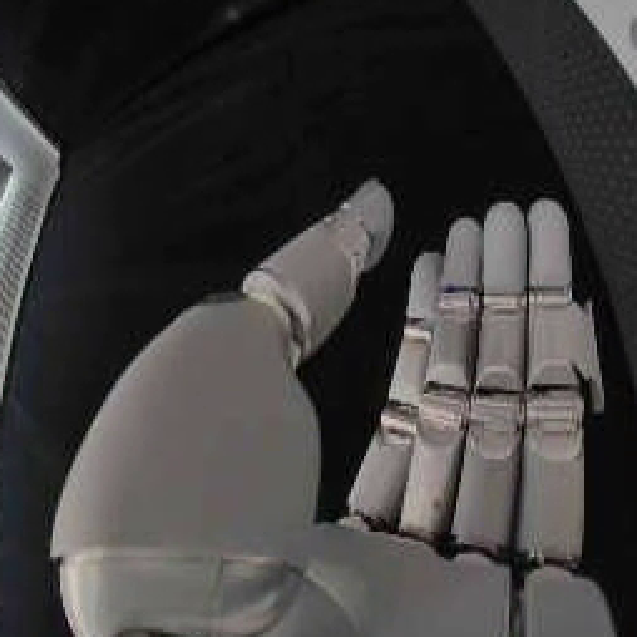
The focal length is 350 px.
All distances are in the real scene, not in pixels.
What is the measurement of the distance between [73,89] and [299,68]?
1.058 m

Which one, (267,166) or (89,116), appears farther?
(89,116)

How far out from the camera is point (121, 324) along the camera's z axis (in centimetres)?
86.1

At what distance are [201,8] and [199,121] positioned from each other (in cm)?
38.5

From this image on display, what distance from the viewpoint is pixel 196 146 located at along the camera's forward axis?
3.251 ft

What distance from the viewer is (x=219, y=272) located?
78.7cm

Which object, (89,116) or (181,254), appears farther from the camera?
(89,116)

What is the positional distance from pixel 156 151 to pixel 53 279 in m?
0.575

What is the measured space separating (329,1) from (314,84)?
1.274 ft

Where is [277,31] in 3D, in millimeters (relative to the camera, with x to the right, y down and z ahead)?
(-151, -816, 1051)

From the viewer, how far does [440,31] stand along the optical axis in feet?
2.587

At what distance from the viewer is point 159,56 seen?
1162 millimetres

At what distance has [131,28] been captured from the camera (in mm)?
1013

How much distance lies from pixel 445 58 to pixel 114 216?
1103 millimetres

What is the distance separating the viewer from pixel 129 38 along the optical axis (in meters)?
1.045

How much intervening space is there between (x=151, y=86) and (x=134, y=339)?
999mm

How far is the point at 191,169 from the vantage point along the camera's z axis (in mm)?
961

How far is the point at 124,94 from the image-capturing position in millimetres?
1266

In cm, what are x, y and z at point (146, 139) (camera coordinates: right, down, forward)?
(-65.1, -54.7, 114.0)

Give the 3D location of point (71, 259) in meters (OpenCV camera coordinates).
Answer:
(-0.928, -0.184, 1.086)

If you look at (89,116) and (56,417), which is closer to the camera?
(56,417)
